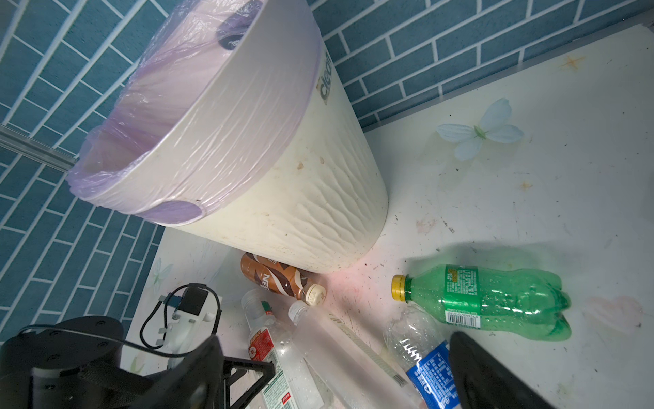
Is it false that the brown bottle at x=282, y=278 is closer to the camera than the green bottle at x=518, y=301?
Yes.
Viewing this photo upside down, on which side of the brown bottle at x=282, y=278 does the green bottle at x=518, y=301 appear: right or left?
Left.
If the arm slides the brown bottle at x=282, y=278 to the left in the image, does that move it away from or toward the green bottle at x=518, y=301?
Away from.
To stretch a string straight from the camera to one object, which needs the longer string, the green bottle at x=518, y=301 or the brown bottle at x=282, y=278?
The brown bottle.
